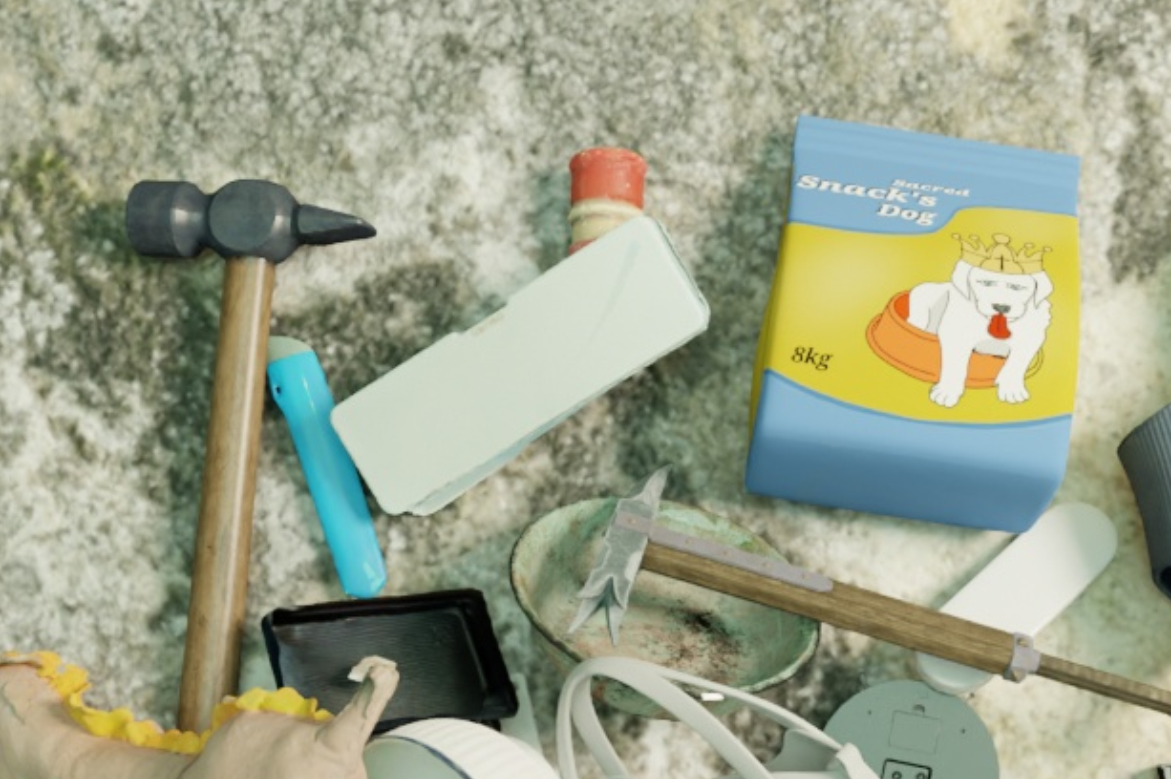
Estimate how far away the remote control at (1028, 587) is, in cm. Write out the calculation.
Edge pixels: (1099, 509), (929, 684)
True size across the view ≈ 12.6 cm
Size in pixels = √((1099 - 929)² + (684 - 509)²) = 244 px
Focal length ≈ 1750 px
Depth = focal length · true size / size in pixels = 1750 · 12.6 / 244 = 90.4 cm
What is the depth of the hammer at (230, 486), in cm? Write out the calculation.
Edge pixels: (195, 183), (195, 729)
True size across the view ≈ 28.4 cm
Size in pixels = 729 - 183 = 546 px
Depth = focal length · true size / size in pixels = 1750 · 28.4 / 546 = 91.0 cm
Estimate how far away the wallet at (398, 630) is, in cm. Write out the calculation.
Edge pixels: (273, 676), (502, 654)
True size across the view ≈ 11.6 cm
Size in pixels = √((502 - 273)² + (676 - 654)²) = 230 px
Depth = focal length · true size / size in pixels = 1750 · 11.6 / 230 = 88.3 cm
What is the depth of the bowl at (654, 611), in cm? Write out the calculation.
Edge pixels: (529, 623), (817, 623)
True size across the view ≈ 14.4 cm
Size in pixels = 817 - 529 = 288 px
Depth = focal length · true size / size in pixels = 1750 · 14.4 / 288 = 87.5 cm
